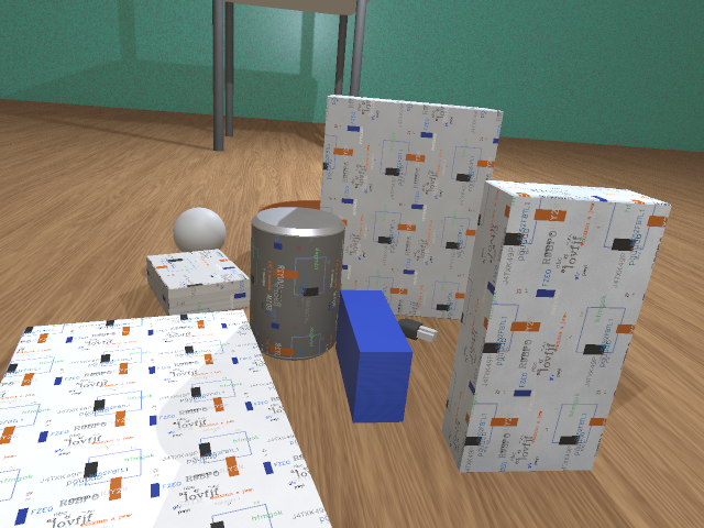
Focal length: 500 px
Tell me how far into the scene the box at (197, 283) sits, measured from the camera. (in metres)
0.459
What's nearer the camera in this picture, the plug at (417, 330) or pixel (432, 419)?
pixel (432, 419)
Depth-wise, pixel (541, 208) or pixel (155, 338): which comes first?
pixel (541, 208)
which of pixel (268, 419) and pixel (329, 381) does the camera see from farther away
pixel (329, 381)
Please tell me the depth of pixel (319, 336) as seen from the camera. (in metres)
0.402
In the actual world, pixel (394, 34) is how far from the plug at (417, 330)? (in metres)
2.512
From the camera's point of view, is pixel (394, 34) more than 4 metres away? True or false?
False.
For the log: distance between the box at (197, 283) and pixel (432, 419)? (in metres)
0.243
